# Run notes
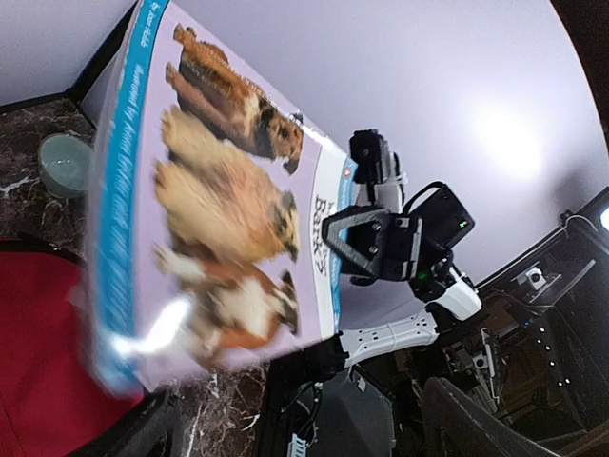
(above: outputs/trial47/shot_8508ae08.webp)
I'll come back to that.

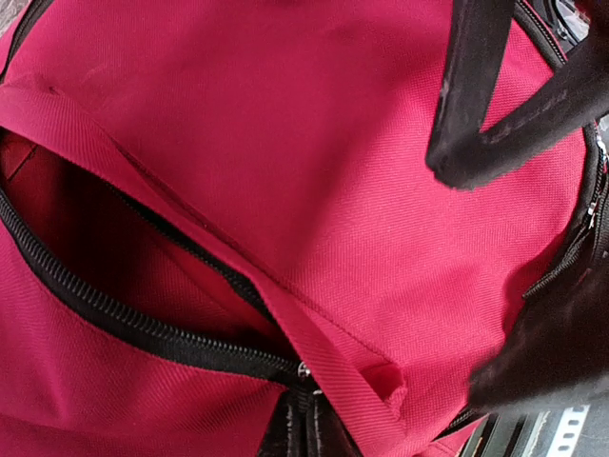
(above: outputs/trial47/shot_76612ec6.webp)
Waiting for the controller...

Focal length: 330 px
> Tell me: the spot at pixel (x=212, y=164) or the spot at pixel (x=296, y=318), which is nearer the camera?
The spot at pixel (x=296, y=318) is the nearer one.
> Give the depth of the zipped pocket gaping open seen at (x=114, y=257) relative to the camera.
Approximately 0.111 m.
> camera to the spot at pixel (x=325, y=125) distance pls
Roughly 0.130 m.
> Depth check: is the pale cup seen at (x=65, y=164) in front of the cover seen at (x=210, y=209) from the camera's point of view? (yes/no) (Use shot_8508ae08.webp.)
No
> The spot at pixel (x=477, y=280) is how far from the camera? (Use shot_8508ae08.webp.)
About 0.743 m from the camera.
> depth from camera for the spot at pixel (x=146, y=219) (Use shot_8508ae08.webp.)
Close to 0.118 m.
